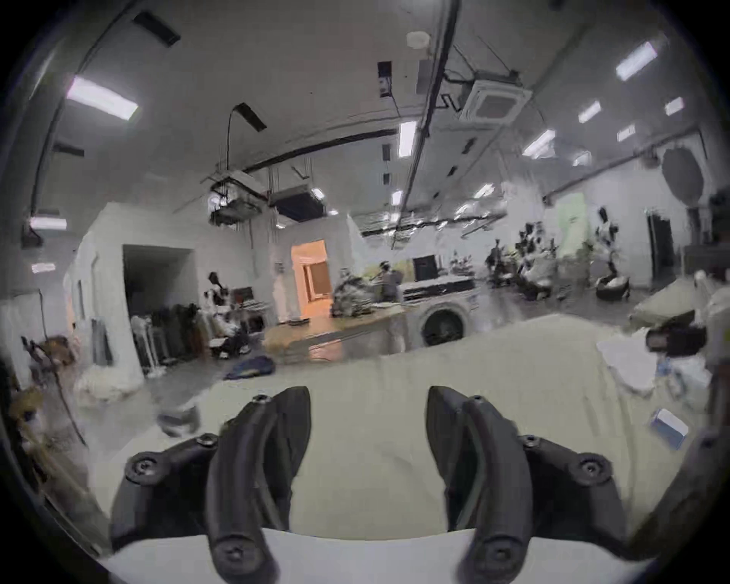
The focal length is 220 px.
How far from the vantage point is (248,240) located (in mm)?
5917

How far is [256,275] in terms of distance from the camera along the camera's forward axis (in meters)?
5.946

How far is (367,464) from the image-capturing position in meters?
0.390

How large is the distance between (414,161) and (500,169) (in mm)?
3305

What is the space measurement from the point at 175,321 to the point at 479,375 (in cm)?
518.7

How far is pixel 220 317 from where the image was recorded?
3.261 meters

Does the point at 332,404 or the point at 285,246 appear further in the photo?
the point at 285,246

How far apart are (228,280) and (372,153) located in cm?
607.3

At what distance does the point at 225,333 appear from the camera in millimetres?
3345

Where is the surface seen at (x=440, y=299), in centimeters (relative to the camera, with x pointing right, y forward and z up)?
(56.3, 156.1, -5.4)

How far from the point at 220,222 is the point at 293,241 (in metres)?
2.372

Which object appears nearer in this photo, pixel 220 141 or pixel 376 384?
pixel 376 384

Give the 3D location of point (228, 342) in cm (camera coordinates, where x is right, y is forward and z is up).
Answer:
(-232.1, 317.4, -85.7)

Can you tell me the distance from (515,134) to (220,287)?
30.526 ft

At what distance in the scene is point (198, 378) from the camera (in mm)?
2375

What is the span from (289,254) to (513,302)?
6.315m

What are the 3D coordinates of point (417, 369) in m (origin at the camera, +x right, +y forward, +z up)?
(0.220, 0.853, -0.325)

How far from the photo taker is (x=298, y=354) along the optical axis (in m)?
1.117

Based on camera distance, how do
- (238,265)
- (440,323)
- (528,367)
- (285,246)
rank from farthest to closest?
1. (285,246)
2. (238,265)
3. (440,323)
4. (528,367)

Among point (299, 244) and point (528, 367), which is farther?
point (299, 244)

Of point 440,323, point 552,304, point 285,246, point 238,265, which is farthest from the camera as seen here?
point 285,246

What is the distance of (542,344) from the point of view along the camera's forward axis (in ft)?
2.437

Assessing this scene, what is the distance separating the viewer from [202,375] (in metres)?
2.500
